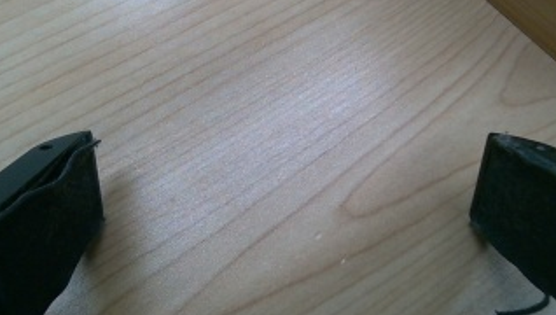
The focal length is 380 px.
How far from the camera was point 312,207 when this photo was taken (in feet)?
0.34

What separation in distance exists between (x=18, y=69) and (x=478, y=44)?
0.485ft

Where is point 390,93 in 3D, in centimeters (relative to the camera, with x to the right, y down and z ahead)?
(3.4, -2.0, 11.7)

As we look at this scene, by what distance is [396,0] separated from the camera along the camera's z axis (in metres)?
0.13

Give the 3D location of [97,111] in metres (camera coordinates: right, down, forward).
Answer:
(-0.054, -0.014, 0.109)

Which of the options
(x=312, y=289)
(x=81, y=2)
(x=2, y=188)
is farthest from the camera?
(x=81, y=2)

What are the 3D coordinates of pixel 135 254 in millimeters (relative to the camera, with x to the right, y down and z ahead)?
(-37, 25, 96)

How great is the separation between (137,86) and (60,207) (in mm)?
55

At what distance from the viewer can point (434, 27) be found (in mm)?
128

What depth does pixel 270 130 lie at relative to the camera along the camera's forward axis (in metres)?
0.11

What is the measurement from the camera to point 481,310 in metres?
0.10

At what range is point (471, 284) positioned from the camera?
99mm

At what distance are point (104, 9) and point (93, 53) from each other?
0.02 metres

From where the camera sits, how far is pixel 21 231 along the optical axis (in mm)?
59

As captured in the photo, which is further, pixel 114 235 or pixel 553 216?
pixel 114 235

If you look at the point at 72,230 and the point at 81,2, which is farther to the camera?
the point at 81,2

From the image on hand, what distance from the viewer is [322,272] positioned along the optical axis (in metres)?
0.10

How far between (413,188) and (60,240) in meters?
0.09

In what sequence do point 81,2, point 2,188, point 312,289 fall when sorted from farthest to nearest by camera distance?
point 81,2 → point 312,289 → point 2,188

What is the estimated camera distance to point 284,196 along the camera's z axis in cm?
10.4

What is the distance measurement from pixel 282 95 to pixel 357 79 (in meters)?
0.02

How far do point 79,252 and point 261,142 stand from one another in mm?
55
